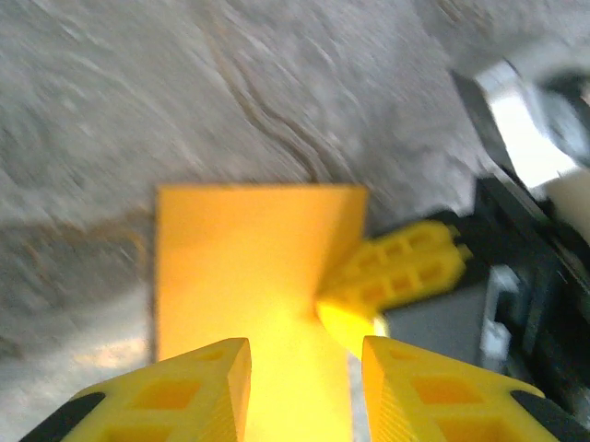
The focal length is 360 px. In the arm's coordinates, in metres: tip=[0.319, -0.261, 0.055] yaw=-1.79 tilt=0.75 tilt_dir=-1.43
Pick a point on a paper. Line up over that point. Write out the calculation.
Paper: pixel (241, 259)
Spot straight below the gripper: (218, 301)
Offset right in the image: about 0.010 m
Offset up in the image: about 0.015 m
Image right, in the arm's axes = (cos(yaw), sin(yaw)) = (cos(-1.79), sin(-1.79)) = (-0.217, -0.976)
Image up, in the arm's axes = (-sin(yaw), cos(yaw)) = (0.976, -0.217)
Move = offset right * image right + offset up * image up = 0.010 * (-0.217, -0.976) + 0.015 * (0.976, -0.217) = (0.012, -0.013) m
Goal = tip + move = (0.319, -0.261) + (0.012, -0.013) = (0.331, -0.274) m
Distance to move = sqrt(0.012^2 + (-0.013)^2) = 0.018 m
Lined up before the move (within 0.02 m)? 0.018 < 0.02, so yes
